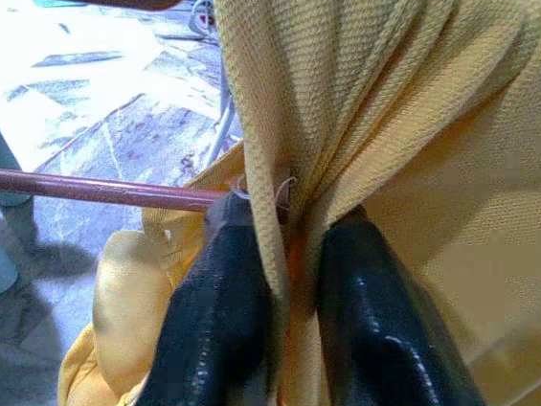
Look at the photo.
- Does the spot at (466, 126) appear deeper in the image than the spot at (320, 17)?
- Yes.
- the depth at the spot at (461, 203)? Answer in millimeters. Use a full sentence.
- The distance from the camera to the spot at (461, 203) is 100 mm.
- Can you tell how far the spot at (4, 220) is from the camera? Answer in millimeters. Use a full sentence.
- The spot at (4, 220) is at a depth of 925 mm.
